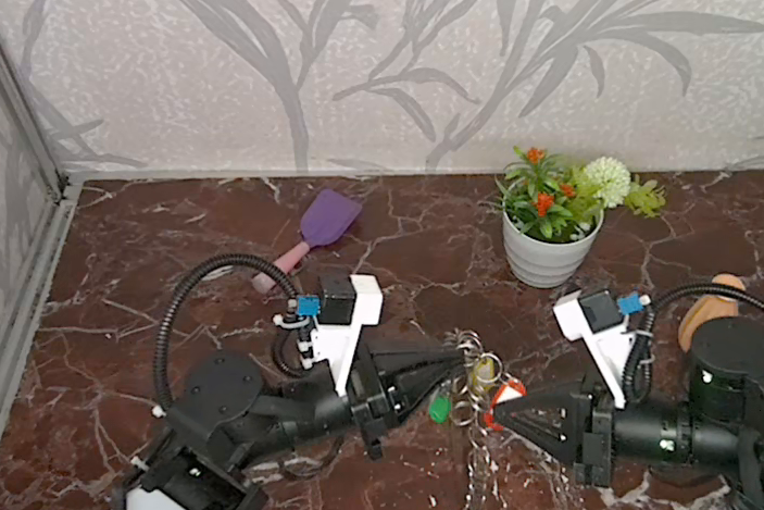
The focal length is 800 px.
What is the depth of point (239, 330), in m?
1.05
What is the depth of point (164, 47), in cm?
109.0
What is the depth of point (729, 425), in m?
0.56
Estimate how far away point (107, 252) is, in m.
1.15
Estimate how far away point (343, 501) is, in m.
0.91
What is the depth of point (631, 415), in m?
0.61
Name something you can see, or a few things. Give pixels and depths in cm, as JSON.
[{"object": "purple pink toy spatula", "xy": [328, 215], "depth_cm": 117.5}, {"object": "white pot with flowers", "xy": [551, 215], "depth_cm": 99.2}]
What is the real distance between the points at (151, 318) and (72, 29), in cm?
39.9
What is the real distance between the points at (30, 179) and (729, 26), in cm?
104.0
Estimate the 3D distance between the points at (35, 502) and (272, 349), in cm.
46.5
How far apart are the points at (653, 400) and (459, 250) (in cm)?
54.8
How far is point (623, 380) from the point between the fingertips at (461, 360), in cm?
13.5
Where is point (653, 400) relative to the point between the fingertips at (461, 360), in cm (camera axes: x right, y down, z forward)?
14.5, 2.4, -5.3
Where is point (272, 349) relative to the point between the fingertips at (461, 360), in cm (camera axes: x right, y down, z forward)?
-15.3, -1.3, -3.3
